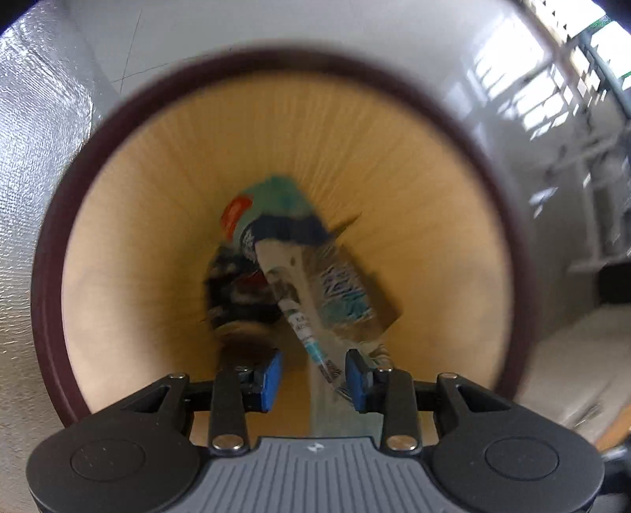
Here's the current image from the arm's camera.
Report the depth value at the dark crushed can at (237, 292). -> 300mm.
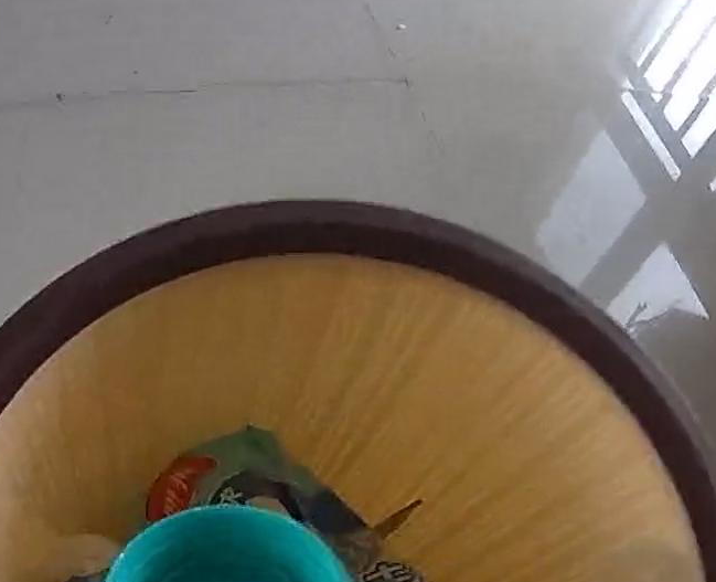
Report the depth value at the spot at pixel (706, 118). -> 1260mm.
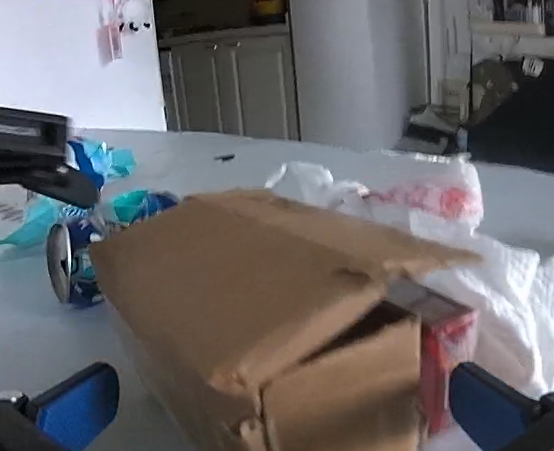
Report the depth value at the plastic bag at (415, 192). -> 305mm.
